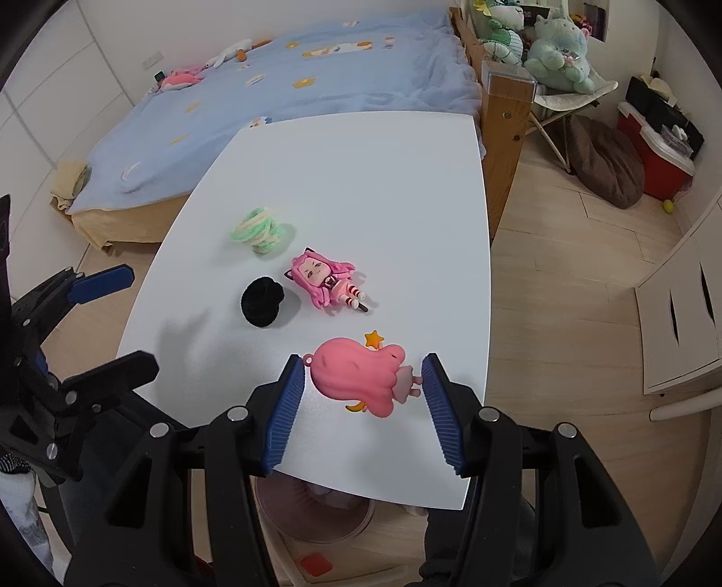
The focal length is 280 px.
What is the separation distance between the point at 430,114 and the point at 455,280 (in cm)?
23.5

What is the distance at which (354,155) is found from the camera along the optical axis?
0.265 meters

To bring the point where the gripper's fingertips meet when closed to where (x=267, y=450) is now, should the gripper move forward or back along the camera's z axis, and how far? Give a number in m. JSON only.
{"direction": "back", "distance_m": 0.064}

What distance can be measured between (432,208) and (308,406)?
177 mm

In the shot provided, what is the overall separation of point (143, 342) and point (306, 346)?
0.184m

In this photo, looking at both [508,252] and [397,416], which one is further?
[508,252]

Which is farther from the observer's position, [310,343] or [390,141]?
[390,141]

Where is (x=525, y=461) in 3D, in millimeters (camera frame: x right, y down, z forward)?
(49, 50, 60)

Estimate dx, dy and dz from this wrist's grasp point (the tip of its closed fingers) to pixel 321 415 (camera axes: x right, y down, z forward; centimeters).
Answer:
(-2.6, 4.0, 3.2)

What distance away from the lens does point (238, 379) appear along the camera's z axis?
0.181 m

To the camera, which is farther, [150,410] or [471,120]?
[150,410]

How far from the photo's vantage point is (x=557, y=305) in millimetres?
620

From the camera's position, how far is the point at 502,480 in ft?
0.157

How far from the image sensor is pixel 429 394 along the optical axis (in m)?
0.104

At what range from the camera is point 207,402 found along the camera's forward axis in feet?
0.577

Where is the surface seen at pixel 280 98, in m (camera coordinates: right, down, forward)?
(-0.202, -0.488, 0.553)

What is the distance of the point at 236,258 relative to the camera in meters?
0.231

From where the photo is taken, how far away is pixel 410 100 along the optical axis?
0.353 m

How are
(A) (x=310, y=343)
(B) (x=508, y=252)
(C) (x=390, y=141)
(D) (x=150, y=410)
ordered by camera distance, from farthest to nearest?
(B) (x=508, y=252)
(D) (x=150, y=410)
(C) (x=390, y=141)
(A) (x=310, y=343)

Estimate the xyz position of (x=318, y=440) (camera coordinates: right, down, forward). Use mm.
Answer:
(-27, 92, 154)

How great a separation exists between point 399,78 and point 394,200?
50.4 centimetres

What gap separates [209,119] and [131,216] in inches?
16.41

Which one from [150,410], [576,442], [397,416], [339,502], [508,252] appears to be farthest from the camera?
[508,252]

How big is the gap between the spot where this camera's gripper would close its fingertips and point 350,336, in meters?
0.053

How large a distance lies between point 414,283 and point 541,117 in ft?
3.385

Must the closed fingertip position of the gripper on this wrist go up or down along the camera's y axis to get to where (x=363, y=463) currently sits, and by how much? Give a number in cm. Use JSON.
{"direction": "down", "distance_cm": 6.6}

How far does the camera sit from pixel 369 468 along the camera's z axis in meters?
0.142
